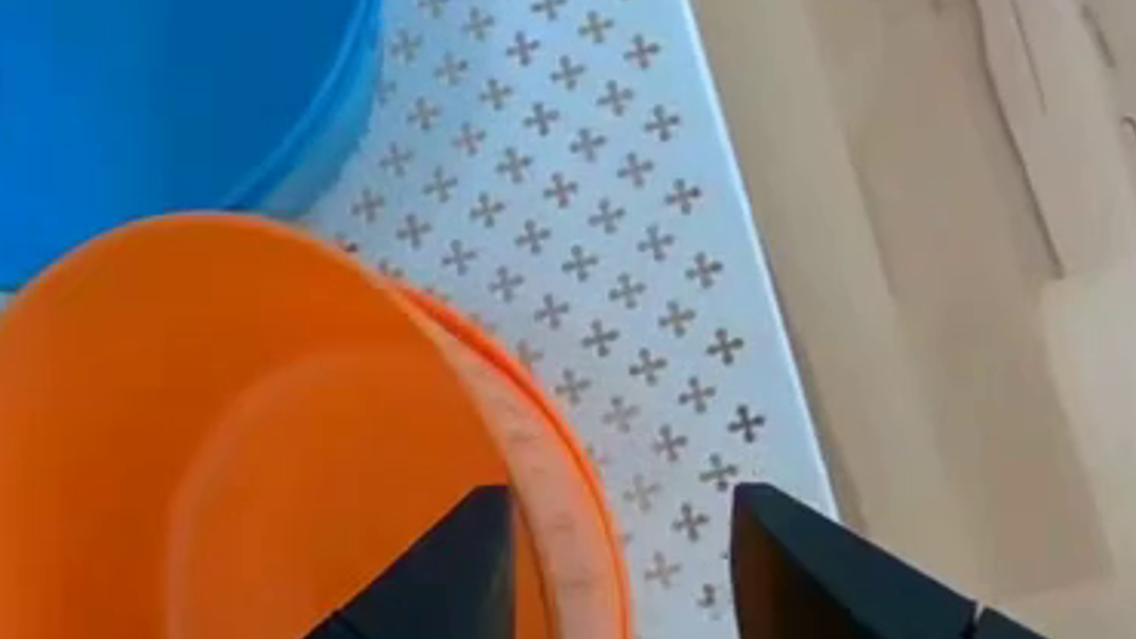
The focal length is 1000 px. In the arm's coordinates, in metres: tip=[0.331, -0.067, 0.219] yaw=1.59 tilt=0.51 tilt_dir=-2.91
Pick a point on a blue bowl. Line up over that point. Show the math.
Blue bowl: at (41, 10)
Going straight down, the gripper lands at: (662, 528)
Offset right in the image: about -0.128 m
Offset up in the image: about 0.107 m
Image right, in the arm's axes = (cos(yaw), sin(yaw)) = (cos(1.59), sin(1.59)) = (-0.019, 1.000)
Image up, in the arm's axes = (-sin(yaw), cos(yaw)) = (-1.000, -0.019)
Move = offset right * image right + offset up * image up = -0.128 * (-0.019, 1.000) + 0.107 * (-1.000, -0.019) = (-0.105, -0.130) m
New position = tip + move = (0.331, -0.067) + (-0.105, -0.130) = (0.226, -0.197) m
Length of the move = sqrt((-0.105)^2 + (-0.130)^2) = 0.167 m
Lined up to begin with (within 0.02 m)? 0.167 >= 0.02, so no
